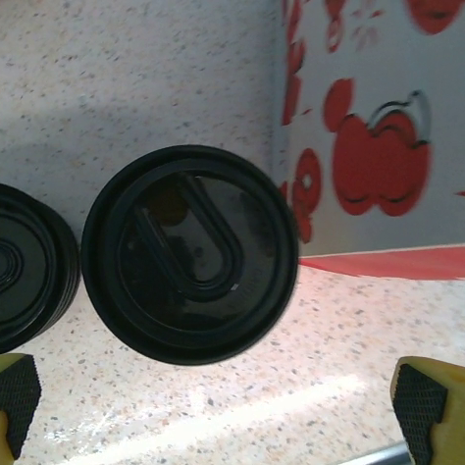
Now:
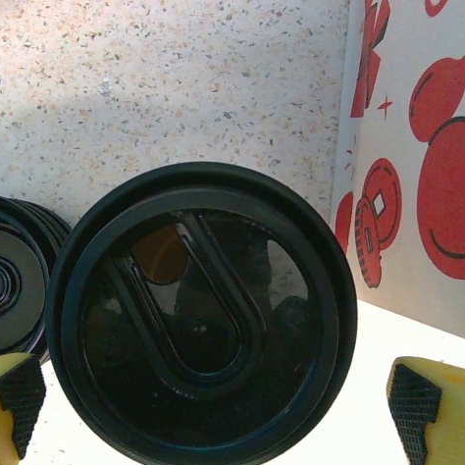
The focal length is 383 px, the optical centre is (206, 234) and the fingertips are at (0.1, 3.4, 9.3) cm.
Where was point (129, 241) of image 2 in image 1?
[147, 196]
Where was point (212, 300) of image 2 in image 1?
[205, 234]
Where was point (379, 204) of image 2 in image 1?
[307, 181]
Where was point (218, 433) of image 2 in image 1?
[214, 321]
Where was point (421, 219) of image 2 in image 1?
[335, 183]
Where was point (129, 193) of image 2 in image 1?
[143, 165]
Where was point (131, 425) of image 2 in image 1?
[154, 319]
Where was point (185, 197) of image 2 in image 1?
[185, 163]
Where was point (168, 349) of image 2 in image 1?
[177, 268]
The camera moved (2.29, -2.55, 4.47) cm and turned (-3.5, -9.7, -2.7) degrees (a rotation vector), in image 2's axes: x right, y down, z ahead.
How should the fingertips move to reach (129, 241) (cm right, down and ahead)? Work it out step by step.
Same point in image 1: (147, 196)
Lens distortion: small
Without the rotation = (147, 196) rotated by (3.5, 9.7, 2.7) degrees = (214, 172)
Disparity in x = 214 - 129 = 85 px
Pixels from centre = 214 - 206 = 8 px
Depth = (focal length * move right - pixels from centre * move ahead) / disparity = (383 * 2.29 - 8 * 4.47) / 85 = (877.07 - 35.76) / 85 = 841.31 / 85 = 9.9 cm
Right of the camera = (x - centre x) * depth / focal length = (129 - 206) * 9.9 / 383 = -2.0 cm
Down from the camera = (y - centre y) * depth / focal length = (241 - 234) * 9.9 / 383 = 0.2 cm
From the fingertips = (right, down, depth) - fingertips = (-2.0, 0.2, 9.9) - (0.1, 3.4, 9.3) = (-2.1, -3.2, 0.6) cm
Between the fingers? no
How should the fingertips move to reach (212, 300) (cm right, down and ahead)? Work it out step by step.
Same point in image 1: (205, 234)
Lens distortion: small
Without the rotation = (205, 234) rotated by (3.5, 9.7, 2.7) degrees = (271, 212)
Disparity in y = 212 - 300 = -88 px
Pixels from centre = 212 - 234 = -22 px
Depth = (focal length * move down - pixels from centre * move ahead) / disparity = (383 * (-2.55) - (-22) * 4.47) / (-88) = (-976.65 - (-98.34)) / (-88) = -878.31 / (-88) = 10.0 cm
Right of the camera = (x - centre x) * depth / focal length = (212 - 206) * 10.0 / 383 = 0.2 cm
Down from the camera = (y - centre y) * depth / focal length = (300 - 234) * 10.0 / 383 = 1.7 cm
From the fingertips = (right, down, depth) - fingertips = (0.2, 1.7, 10.0) - (0.1, 3.4, 9.3) = (0.1, -1.7, 0.7) cm
Between the fingers? maybe
